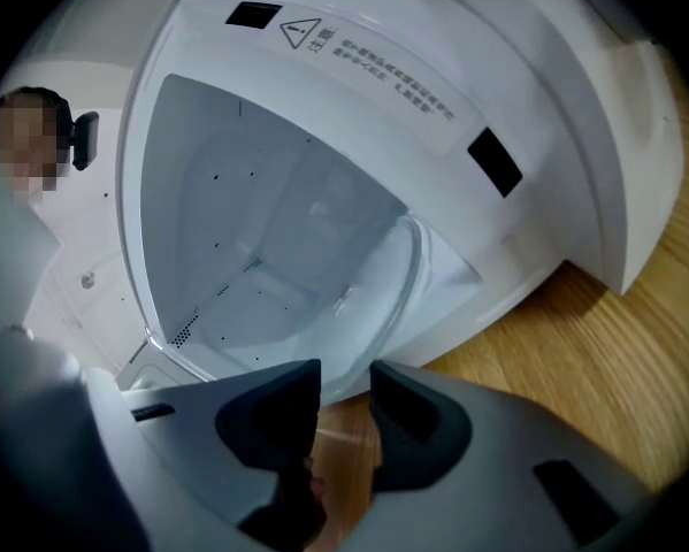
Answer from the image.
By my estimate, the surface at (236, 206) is 204 millimeters from the camera.
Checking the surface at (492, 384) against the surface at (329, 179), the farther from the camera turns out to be the surface at (329, 179).
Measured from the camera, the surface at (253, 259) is 347 millimeters away.
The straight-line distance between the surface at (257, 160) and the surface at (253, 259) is 218 millimeters.
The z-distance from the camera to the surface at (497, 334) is 80 millimeters.
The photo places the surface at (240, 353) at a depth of 227 millimeters.
